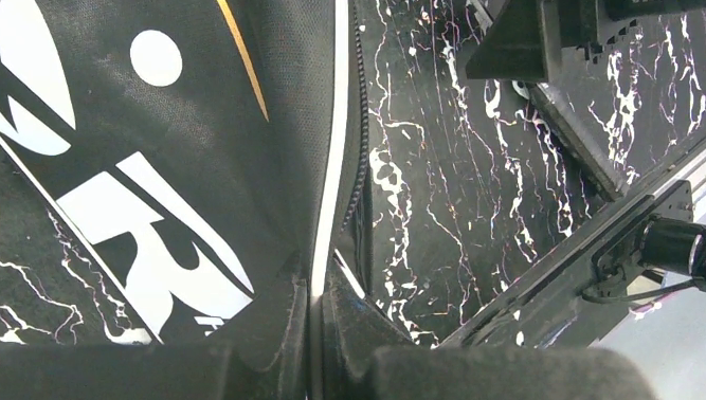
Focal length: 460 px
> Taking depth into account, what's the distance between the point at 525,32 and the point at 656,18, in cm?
31.5 centimeters
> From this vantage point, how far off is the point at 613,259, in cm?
56.2 centimeters
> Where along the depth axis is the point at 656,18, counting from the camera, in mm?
535 millimeters
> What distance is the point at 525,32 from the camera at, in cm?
32.5 centimeters
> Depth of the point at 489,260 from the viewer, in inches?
17.9 inches
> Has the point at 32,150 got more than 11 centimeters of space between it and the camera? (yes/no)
Yes
